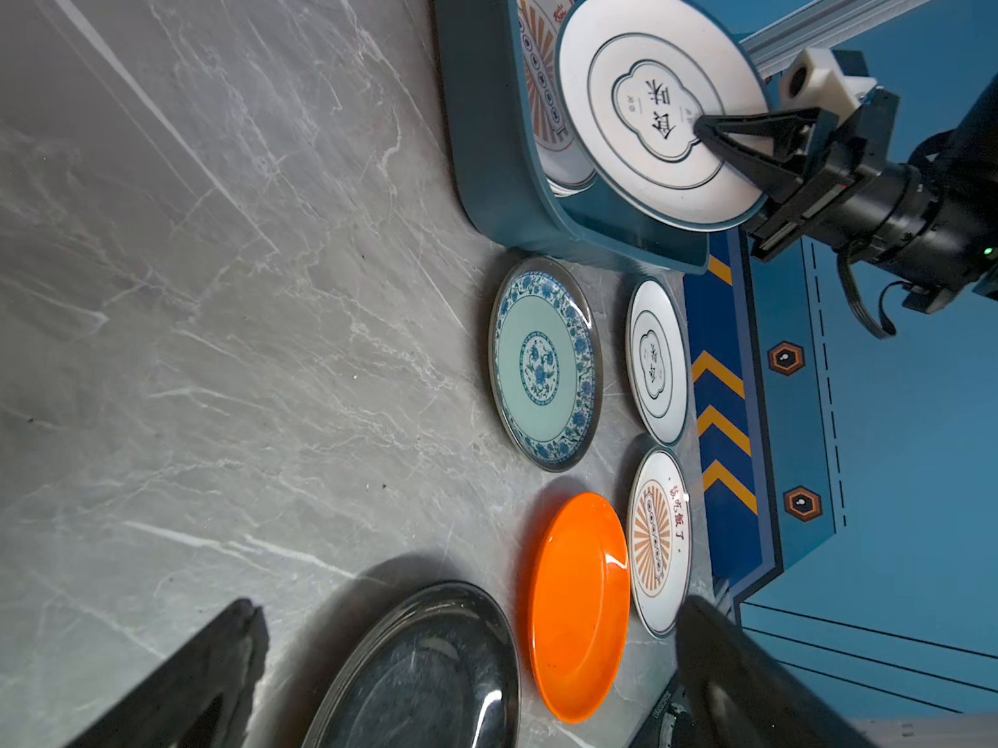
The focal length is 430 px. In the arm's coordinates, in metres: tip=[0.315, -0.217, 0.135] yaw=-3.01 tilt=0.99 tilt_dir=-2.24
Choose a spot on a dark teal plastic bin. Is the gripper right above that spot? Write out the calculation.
Dark teal plastic bin: at (547, 228)
Where the gripper would land: (245, 547)
Offset right in the picture: about 0.137 m
Offset up in the picture: about 0.157 m
Picture right, in the arm's axes = (cos(yaw), sin(yaw)) = (cos(-3.01), sin(-3.01)) = (-0.991, -0.131)
Picture up, in the arm's axes = (-sin(yaw), cos(yaw)) = (0.131, -0.991)
Move = offset right * picture right + offset up * picture up = 0.137 * (-0.991, -0.131) + 0.157 * (0.131, -0.991) = (-0.115, -0.174) m
New position = tip + move = (0.315, -0.217) + (-0.115, -0.174) = (0.200, -0.391) m
Length of the move = sqrt((-0.115)^2 + (-0.174)^2) = 0.209 m
Lined up (within 0.02 m)? 0.209 >= 0.02, so no
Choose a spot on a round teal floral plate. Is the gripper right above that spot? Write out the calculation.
Round teal floral plate: at (543, 332)
Where the gripper would land: (245, 547)
Offset right in the picture: about 0.216 m
Offset up in the picture: about 0.123 m
Picture right, in the arm's axes = (cos(yaw), sin(yaw)) = (cos(-3.01), sin(-3.01)) = (-0.991, -0.131)
Picture up, in the arm's axes = (-sin(yaw), cos(yaw)) = (0.131, -0.991)
Move = offset right * picture right + offset up * picture up = 0.216 * (-0.991, -0.131) + 0.123 * (0.131, -0.991) = (-0.198, -0.150) m
New position = tip + move = (0.315, -0.217) + (-0.198, -0.150) = (0.117, -0.367) m
Length of the move = sqrt((-0.198)^2 + (-0.150)^2) = 0.248 m
Lined up (within 0.02 m)? 0.248 >= 0.02, so no
